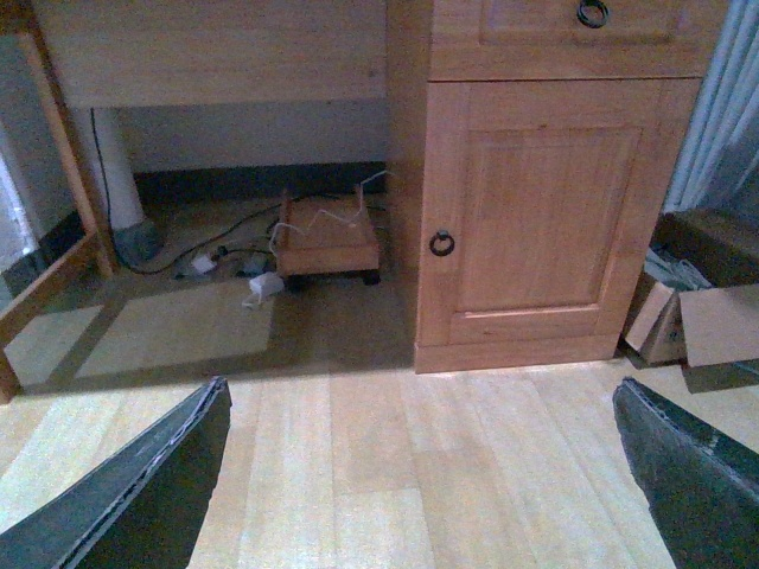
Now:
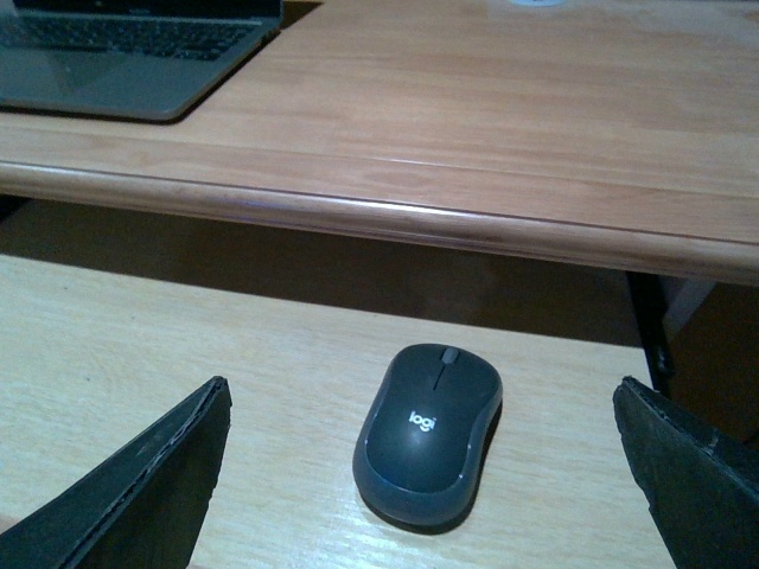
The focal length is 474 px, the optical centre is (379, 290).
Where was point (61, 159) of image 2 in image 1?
out of view
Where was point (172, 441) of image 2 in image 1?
on the gripper
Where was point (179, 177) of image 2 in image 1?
out of view
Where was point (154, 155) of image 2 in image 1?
out of view
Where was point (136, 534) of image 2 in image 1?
on the gripper
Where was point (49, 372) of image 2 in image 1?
out of view
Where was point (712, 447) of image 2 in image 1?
on the gripper
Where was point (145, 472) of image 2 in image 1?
on the gripper
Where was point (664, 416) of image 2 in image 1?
on the gripper
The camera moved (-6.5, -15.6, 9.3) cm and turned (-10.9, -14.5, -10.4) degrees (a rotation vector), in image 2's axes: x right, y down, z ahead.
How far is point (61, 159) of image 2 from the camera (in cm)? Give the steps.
Match in image 1: out of view, so can't triangulate
Depth by eye ≈ 28.1 cm
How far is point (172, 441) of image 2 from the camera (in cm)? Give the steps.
Match in image 1: it moves with the camera, so can't triangulate
Depth by eye ≈ 7.7 cm
